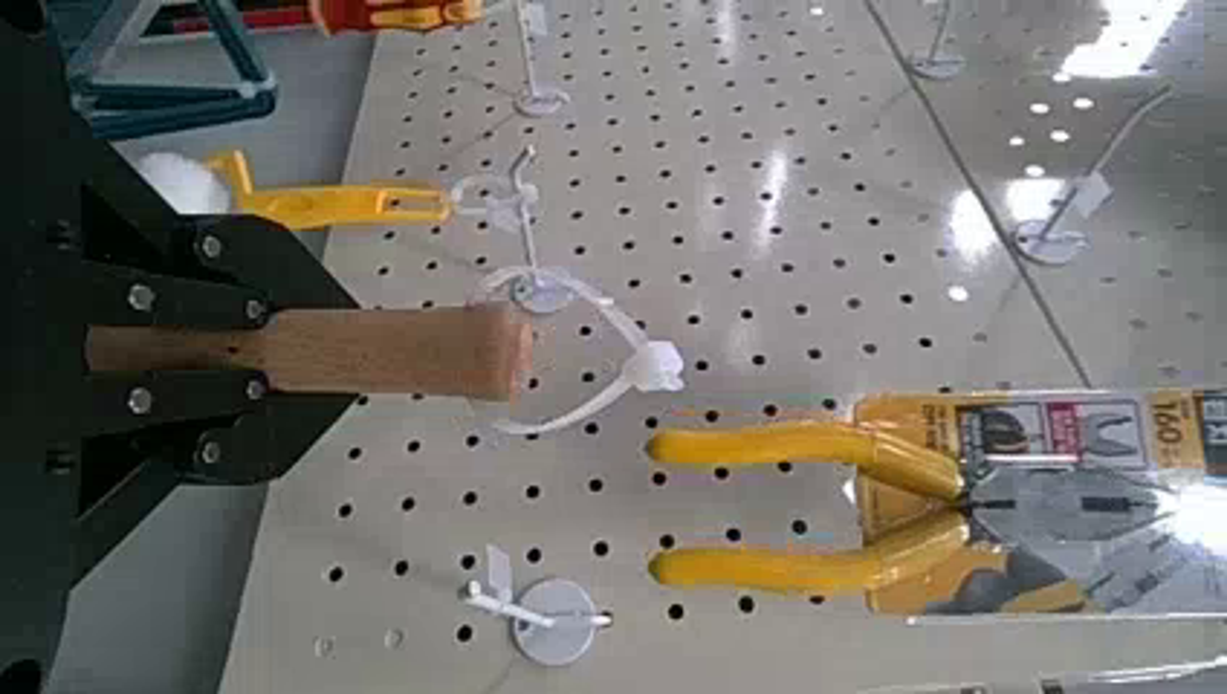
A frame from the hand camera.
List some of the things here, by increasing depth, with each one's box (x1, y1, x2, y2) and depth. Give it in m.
- white pegboard hook: [460, 544, 614, 665]; 0.251 m
- yellow plastic tool: [205, 150, 451, 231]; 0.279 m
- white pegboard hook: [509, 145, 573, 315]; 0.346 m
- white pegboard hook: [1013, 84, 1172, 266]; 0.351 m
- white pegboard hook: [909, 0, 967, 81]; 0.444 m

